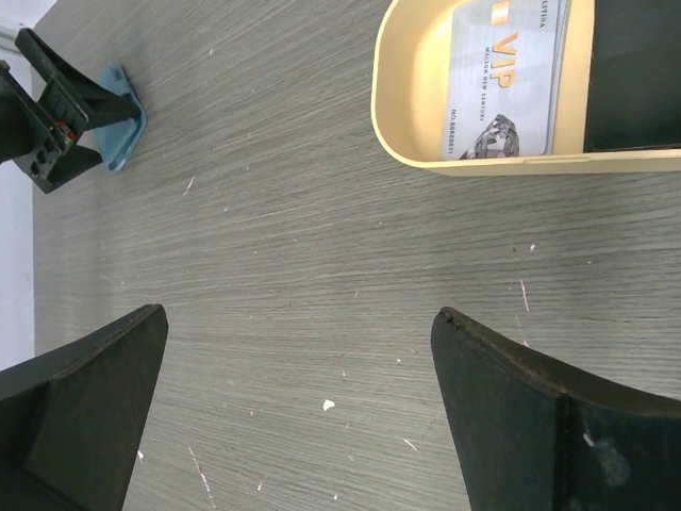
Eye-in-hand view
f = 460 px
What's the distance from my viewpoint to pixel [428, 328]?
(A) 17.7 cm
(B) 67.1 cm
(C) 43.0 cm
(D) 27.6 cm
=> (D)
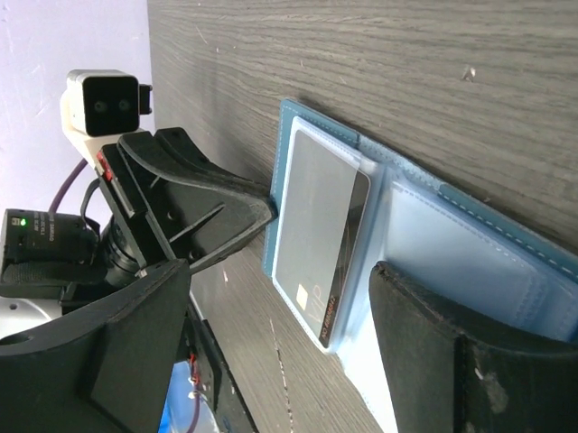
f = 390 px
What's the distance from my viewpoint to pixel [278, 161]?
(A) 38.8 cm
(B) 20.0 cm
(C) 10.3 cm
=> (B)
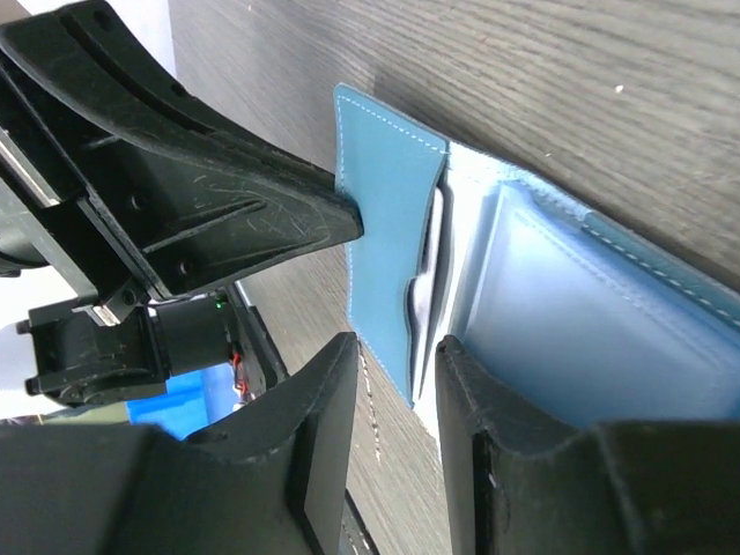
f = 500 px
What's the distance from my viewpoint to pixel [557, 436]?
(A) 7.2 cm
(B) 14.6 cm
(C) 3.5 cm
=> (A)
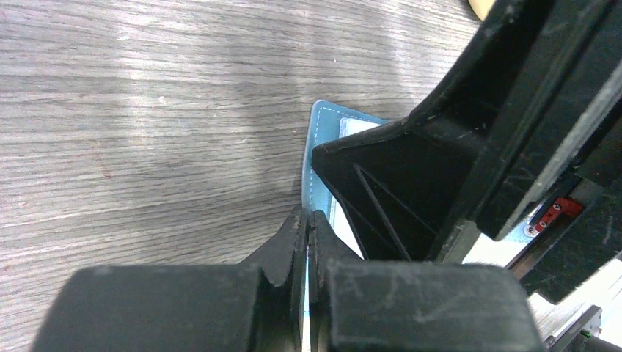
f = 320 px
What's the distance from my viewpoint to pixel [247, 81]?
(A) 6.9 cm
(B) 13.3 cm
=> (B)
